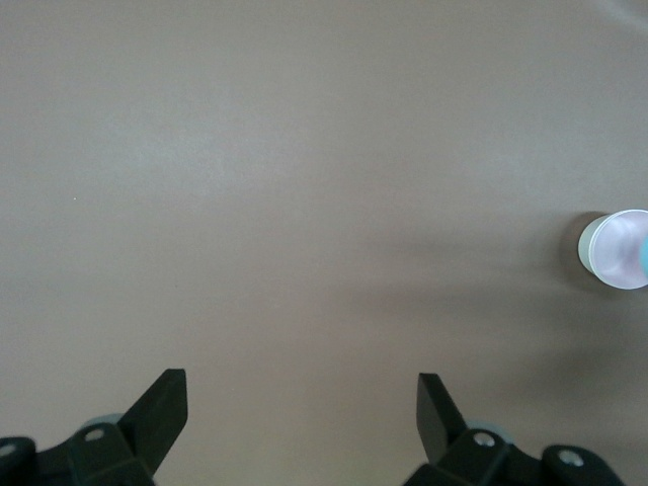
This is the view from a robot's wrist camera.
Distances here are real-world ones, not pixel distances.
The direct distance between point (69,225) and point (575,232) works out to 0.81 metres.
Taking depth into account, point (341,241) and point (14,146) are 0.53 metres apart.
The photo places point (76,182) at a depth of 0.61 metres.
